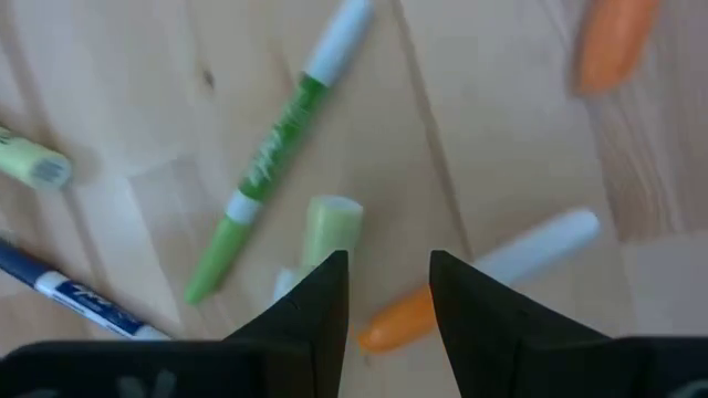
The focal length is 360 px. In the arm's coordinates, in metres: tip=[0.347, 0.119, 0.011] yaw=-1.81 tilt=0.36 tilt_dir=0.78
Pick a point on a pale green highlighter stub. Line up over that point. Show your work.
Pale green highlighter stub: pixel (331, 230)
Spot straight below the gripper: (402, 243)
Gap right in the picture ≈ -0.023 m
Gap up in the picture ≈ 0.005 m
Picture right, in the arm's axes = (cos(yaw), sin(yaw)) = (cos(-1.81), sin(-1.81)) = (-0.237, -0.972)
Picture up, in the arm's axes = (-sin(yaw), cos(yaw)) = (0.972, -0.237)
Move = gap right · picture right + gap up · picture up = -0.023 · (-0.237, -0.972) + 0.005 · (0.972, -0.237) = (0.010, 0.021) m
New position = tip + move = (0.347, 0.119) + (0.010, 0.021) = (0.357, 0.140) m
Length of the move = √(0.010² + 0.021²) = 0.023 m
Already lined up (within 0.02 m)? 0.023 ≥ 0.02, so no
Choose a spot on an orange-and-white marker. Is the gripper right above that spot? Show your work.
Orange-and-white marker: pixel (537, 248)
Spot straight below the gripper: (402, 243)
Gap right in the picture ≈ 0.044 m
Gap up in the picture ≈ 0.002 m
Picture right, in the arm's axes = (cos(yaw), sin(yaw)) = (cos(-1.81), sin(-1.81)) = (-0.237, -0.972)
Picture up, in the arm's axes = (-sin(yaw), cos(yaw)) = (0.972, -0.237)
Move = gap right · picture right + gap up · picture up = 0.044 · (-0.237, -0.972) + 0.002 · (0.972, -0.237) = (-0.008, -0.043) m
New position = tip + move = (0.347, 0.119) + (-0.008, -0.043) = (0.339, 0.076) m
Length of the move = √((-0.008)² + (-0.043)²) = 0.044 m
Lined up (within 0.02 m)? 0.044 ≥ 0.02, so no
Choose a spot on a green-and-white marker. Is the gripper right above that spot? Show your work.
Green-and-white marker: pixel (271, 155)
Spot straight below the gripper: (402, 243)
Gap right in the picture ≈ -0.045 m
Gap up in the picture ≈ 0.030 m
Picture right, in the arm's axes = (cos(yaw), sin(yaw)) = (cos(-1.81), sin(-1.81)) = (-0.237, -0.972)
Picture up, in the arm's axes = (-sin(yaw), cos(yaw)) = (0.972, -0.237)
Move = gap right · picture right + gap up · picture up = -0.045 · (-0.237, -0.972) + 0.030 · (0.972, -0.237) = (0.040, 0.037) m
New position = tip + move = (0.347, 0.119) + (0.040, 0.037) = (0.387, 0.156) m
Length of the move = √(0.040² + 0.037²) = 0.054 m
Lined up (within 0.02 m)? 0.054 ≥ 0.02, so no
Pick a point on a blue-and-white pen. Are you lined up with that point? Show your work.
Blue-and-white pen: pixel (72, 293)
Spot straight below the gripper: (402, 243)
Gap right in the picture ≈ -0.155 m
Gap up in the picture ≈ -0.037 m
Picture right, in the arm's axes = (cos(yaw), sin(yaw)) = (cos(-1.81), sin(-1.81)) = (-0.237, -0.972)
Picture up, in the arm's axes = (-sin(yaw), cos(yaw)) = (0.972, -0.237)
Move = gap right · picture right + gap up · picture up = -0.155 · (-0.237, -0.972) + (-0.037) · (0.972, -0.237) = (0.001, 0.159) m
New position = tip + move = (0.347, 0.119) + (0.001, 0.159) = (0.348, 0.278) m
Length of the move = √(0.001² + 0.159²) = 0.159 m
Lined up (within 0.02 m)? 0.159 ≥ 0.02, so no
